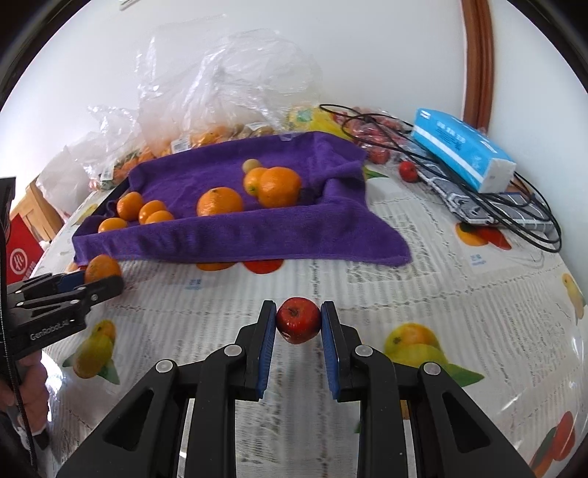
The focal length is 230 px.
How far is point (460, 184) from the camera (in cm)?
21.5
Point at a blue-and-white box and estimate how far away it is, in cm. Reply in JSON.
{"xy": [484, 166], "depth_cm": 18.3}
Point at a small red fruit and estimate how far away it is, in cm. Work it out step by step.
Location: (298, 316)
Edge pixels: (285, 301), (312, 337)
Span in the image = √((312 - 285)² + (337 - 301)²) = 45 px
Actual span ≈ 2.3 cm
Distance from the camera = focal length × actual span / span in the image = 230 × 2.3 / 45 = 11.8 cm
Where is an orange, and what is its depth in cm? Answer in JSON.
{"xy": [219, 199], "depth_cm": 18.0}
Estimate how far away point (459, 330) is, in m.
0.117
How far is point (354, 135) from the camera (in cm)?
30.1
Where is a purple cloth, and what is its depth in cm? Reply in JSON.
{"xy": [337, 226], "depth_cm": 16.1}
